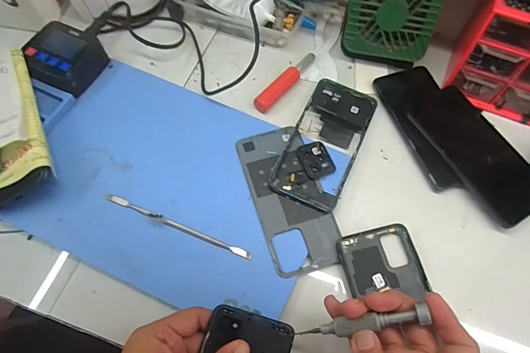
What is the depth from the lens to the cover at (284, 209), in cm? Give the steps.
Edge pixels: (268, 132), (313, 271)
Physical size across the line of sight ≈ 15.3 cm
Size in pixels = sqrt((313 - 268)^2 + (271 - 132)^2) = 146 px
Focal length ≈ 360 px
Distance from the camera = focal length * physical size / size in pixels = 360 * 15.3 / 146 = 37.7 cm
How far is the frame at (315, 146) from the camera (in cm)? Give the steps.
Edge pixels: (346, 86), (298, 202)
Physical size across the line of sight ≈ 14.0 cm
Size in pixels = sqrt((346 - 298)^2 + (202 - 86)^2) = 126 px
Distance from the camera = focal length * physical size / size in pixels = 360 * 14.0 / 126 = 40.0 cm
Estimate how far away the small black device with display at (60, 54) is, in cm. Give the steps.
Edge pixels: (28, 41), (100, 74)
Physical size across the line of sight ≈ 9.1 cm
Size in pixels = sqrt((100 - 28)^2 + (74 - 41)^2) = 79 px
Distance from the camera = focal length * physical size / size in pixels = 360 * 9.1 / 79 = 41.5 cm
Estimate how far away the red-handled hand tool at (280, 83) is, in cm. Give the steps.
Edge pixels: (256, 109), (314, 53)
Physical size across the line of sight ≈ 9.8 cm
Size in pixels = sqrt((314 - 256)^2 + (109 - 53)^2) = 81 px
Distance from the camera = focal length * physical size / size in pixels = 360 * 9.8 / 81 = 43.6 cm
